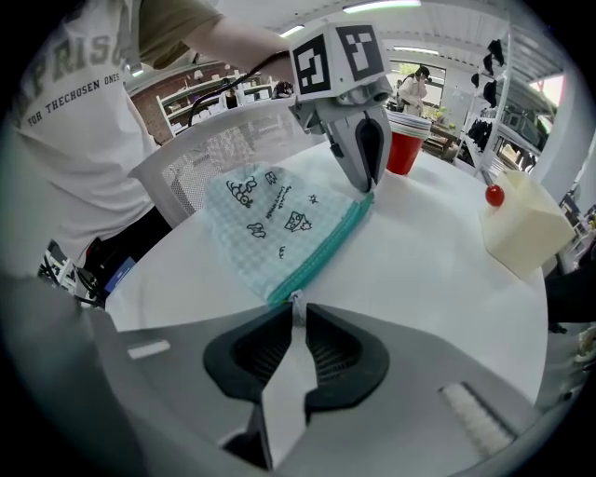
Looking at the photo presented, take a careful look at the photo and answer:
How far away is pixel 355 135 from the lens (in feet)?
0.43

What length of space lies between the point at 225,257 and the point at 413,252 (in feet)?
0.66

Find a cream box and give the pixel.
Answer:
(521, 224)

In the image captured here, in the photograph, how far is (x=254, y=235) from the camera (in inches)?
5.92

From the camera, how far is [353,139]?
0.13 metres

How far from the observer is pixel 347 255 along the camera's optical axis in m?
0.13

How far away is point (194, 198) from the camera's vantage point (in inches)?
9.29

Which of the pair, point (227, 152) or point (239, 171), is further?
point (227, 152)

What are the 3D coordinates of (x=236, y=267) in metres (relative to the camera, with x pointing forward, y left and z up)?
(0.129, 0.066, -0.033)

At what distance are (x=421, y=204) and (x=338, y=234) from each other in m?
0.14

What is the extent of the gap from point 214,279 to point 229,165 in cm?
24.8

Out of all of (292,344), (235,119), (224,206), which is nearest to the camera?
(292,344)

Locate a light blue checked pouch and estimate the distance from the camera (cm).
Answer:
[271, 219], 15.9 cm

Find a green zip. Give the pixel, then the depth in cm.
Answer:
(321, 252), 12.8 cm

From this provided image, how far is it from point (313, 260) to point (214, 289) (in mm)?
103

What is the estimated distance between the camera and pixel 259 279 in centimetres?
11.8

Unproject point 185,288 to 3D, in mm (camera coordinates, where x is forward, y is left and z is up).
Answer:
(124, 131, -60)

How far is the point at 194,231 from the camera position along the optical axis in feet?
0.58

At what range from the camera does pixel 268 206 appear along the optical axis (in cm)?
16.6

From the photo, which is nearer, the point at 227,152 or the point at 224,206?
the point at 224,206
